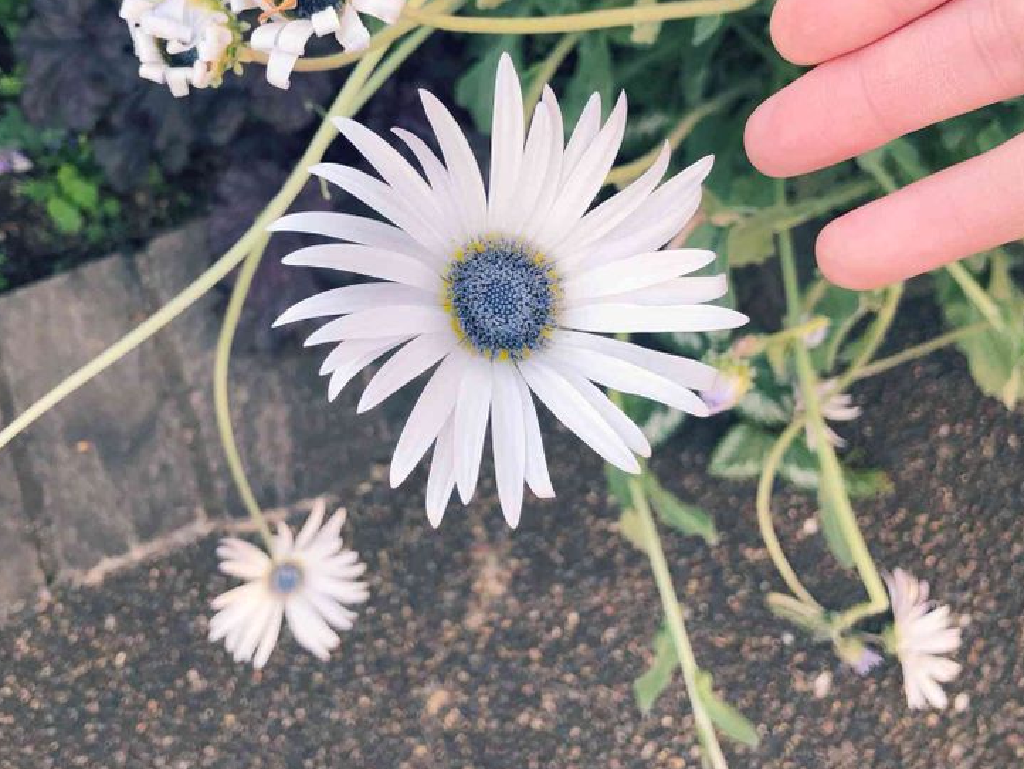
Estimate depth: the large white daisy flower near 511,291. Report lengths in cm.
Roughly 31.5 centimeters.
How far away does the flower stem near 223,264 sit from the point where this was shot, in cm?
Its depth is about 31.0 centimeters.
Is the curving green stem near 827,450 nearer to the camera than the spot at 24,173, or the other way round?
I'd say the curving green stem near 827,450.
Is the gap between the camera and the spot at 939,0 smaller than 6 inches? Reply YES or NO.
NO
